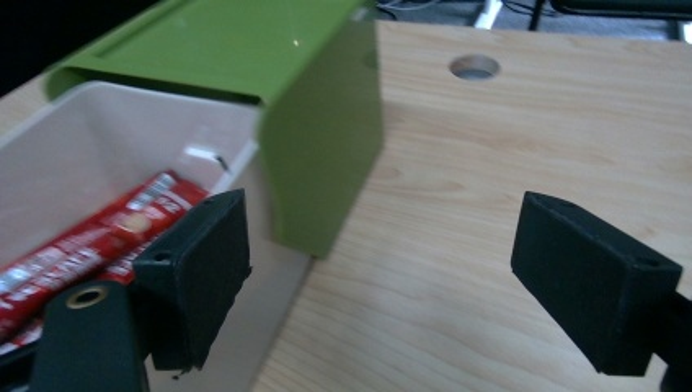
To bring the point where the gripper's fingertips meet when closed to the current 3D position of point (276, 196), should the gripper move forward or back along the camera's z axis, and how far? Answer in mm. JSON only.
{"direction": "forward", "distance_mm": 47}

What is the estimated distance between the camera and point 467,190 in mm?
263

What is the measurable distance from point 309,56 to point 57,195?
0.162 metres

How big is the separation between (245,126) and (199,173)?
0.222 ft

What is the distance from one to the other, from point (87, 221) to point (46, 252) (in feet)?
0.096

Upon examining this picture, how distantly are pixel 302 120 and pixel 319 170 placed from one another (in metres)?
0.036

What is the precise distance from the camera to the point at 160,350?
0.068 metres

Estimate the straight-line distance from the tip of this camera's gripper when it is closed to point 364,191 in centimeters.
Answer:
16.2

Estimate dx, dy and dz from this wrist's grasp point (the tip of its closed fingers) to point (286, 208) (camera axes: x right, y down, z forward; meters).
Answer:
(-0.037, -0.001, 0.058)

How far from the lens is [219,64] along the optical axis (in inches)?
6.80

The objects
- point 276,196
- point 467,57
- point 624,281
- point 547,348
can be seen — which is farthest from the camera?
point 467,57

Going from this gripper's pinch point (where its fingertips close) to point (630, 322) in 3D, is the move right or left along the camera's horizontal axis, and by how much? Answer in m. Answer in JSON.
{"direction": "right", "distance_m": 0.044}

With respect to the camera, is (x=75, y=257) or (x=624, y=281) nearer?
(x=624, y=281)

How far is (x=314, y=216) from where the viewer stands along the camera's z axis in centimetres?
20.2

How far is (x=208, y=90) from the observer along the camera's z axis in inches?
6.41

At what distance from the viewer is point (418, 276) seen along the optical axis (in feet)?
0.732

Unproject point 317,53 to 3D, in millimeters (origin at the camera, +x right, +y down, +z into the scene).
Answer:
(-13, -66, 165)

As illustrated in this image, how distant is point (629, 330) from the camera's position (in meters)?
0.066

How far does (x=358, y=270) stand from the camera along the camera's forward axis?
231 mm

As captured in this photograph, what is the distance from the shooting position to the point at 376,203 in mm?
265

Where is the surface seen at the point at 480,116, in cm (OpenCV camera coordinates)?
(12.0, -7.0, 31.3)

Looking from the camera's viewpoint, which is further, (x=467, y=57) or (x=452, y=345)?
(x=467, y=57)

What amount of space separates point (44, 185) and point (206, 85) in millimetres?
117

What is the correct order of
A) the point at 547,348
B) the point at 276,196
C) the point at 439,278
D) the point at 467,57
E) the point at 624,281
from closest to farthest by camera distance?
the point at 624,281 → the point at 276,196 → the point at 547,348 → the point at 439,278 → the point at 467,57

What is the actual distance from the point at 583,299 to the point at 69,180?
245 millimetres

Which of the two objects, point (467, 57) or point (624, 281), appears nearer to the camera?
point (624, 281)

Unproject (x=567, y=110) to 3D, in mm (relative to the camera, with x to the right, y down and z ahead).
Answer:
(192, -74, 305)
